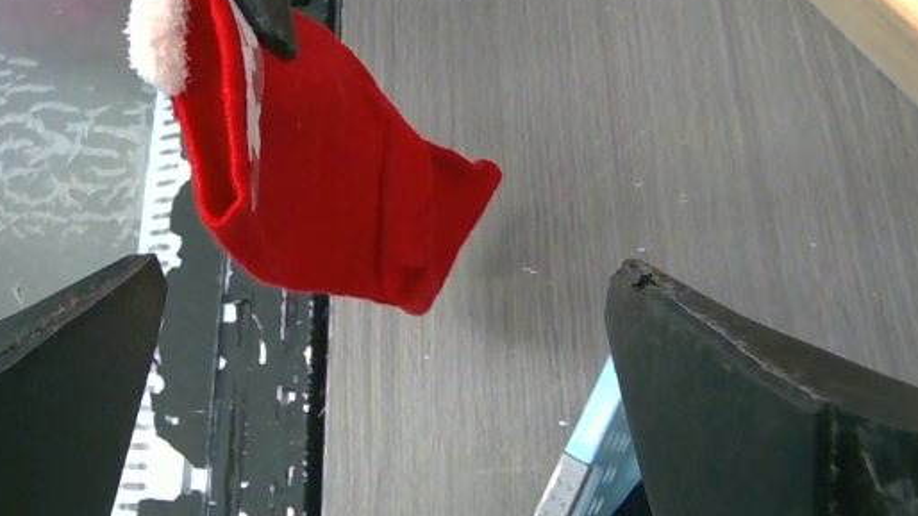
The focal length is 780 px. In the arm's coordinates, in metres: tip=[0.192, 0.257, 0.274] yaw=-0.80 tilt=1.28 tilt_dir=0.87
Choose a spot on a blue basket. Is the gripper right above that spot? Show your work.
Blue basket: pixel (599, 454)
Where the gripper would land: (553, 410)
Offset right in the picture ≈ 0.026 m
Offset up in the picture ≈ -0.025 m
Picture right, in the arm's axes = (cos(yaw), sin(yaw)) = (cos(-0.80), sin(-0.80)) = (0.697, -0.717)
Picture up, in the arm's axes = (-sin(yaw), cos(yaw)) = (0.717, 0.697)
Move = offset right × picture right + offset up × picture up = 0.026 × (0.697, -0.717) + (-0.025) × (0.717, 0.697) = (0.000, -0.036) m
Goal = tip + move = (0.192, 0.257) + (0.000, -0.036) = (0.192, 0.221) m
Length of the move = √(0.000² + (-0.036)²) = 0.036 m
Lined up (within 0.02 m)? 0.036 ≥ 0.02, so no
